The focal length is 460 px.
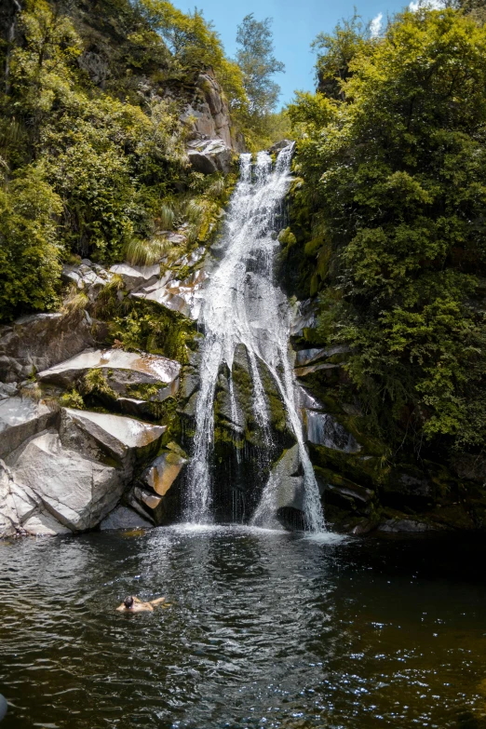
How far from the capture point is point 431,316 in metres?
10.8

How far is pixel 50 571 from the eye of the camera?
7293 millimetres

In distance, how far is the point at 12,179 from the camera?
14203mm

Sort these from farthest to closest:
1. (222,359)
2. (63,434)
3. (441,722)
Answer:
(222,359) > (63,434) > (441,722)

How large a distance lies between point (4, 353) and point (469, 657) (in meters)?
10.9

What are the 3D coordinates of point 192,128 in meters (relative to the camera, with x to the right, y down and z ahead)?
(-2.21, -10.24, 20.03)

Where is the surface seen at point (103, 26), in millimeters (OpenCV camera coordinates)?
(-6367, -15461, 21078)

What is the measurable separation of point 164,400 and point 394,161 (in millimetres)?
8747

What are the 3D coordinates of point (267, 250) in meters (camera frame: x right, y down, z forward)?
(0.88, -4.04, 16.41)

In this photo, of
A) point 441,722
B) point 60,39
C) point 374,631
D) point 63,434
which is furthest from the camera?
point 60,39

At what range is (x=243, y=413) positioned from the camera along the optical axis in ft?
38.1

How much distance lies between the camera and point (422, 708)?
13.5ft

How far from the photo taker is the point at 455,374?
1047cm

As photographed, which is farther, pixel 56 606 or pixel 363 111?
pixel 363 111

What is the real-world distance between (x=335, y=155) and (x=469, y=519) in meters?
10.3

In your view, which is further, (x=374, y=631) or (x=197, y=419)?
(x=197, y=419)

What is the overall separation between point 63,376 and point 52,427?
1.33 m

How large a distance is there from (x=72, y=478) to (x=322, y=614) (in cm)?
618

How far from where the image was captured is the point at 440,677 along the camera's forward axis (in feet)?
15.2

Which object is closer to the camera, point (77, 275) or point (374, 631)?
point (374, 631)

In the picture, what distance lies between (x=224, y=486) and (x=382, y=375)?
15.2ft

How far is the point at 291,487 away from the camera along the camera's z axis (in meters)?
10.6

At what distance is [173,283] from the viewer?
14555mm
